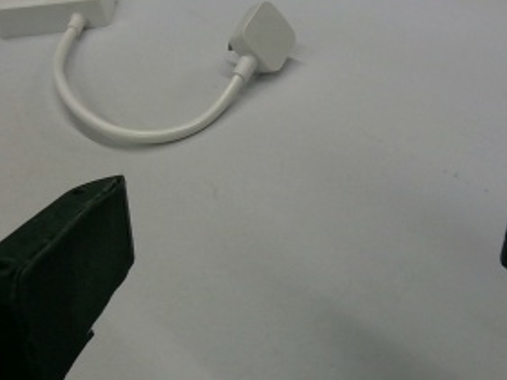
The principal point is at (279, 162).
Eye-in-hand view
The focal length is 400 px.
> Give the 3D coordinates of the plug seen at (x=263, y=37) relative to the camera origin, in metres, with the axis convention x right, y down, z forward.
-0.010, -0.078, 0.245
